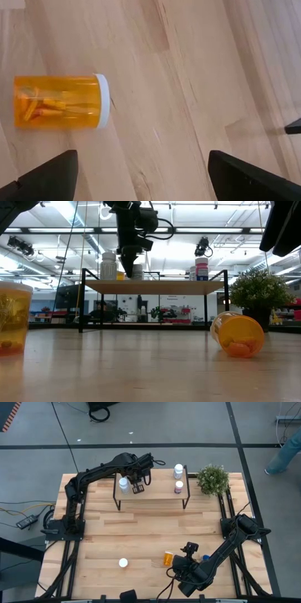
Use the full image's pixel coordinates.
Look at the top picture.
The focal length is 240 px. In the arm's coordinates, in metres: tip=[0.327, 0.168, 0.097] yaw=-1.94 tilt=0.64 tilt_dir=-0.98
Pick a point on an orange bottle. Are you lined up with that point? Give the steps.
Orange bottle: pixel (60, 100)
Spot straight below the gripper: (84, 156)
Offset right in the image: about -0.027 m
Offset up in the image: about 0.042 m
Image right, in the arm's axes = (cos(yaw), sin(yaw)) = (cos(-1.94), sin(-1.94)) = (-0.361, -0.933)
Image up, in the arm's axes = (-sin(yaw), cos(yaw)) = (0.933, -0.361)
Move = offset right * image right + offset up * image up = -0.027 * (-0.361, -0.933) + 0.042 * (0.933, -0.361) = (0.049, 0.010) m
Goal = tip + move = (0.327, 0.168) + (0.049, 0.010) = (0.376, 0.178) m
Length of the move = sqrt(0.049^2 + 0.010^2) = 0.050 m
Lined up (within 0.02 m)? 0.050 >= 0.02, so no
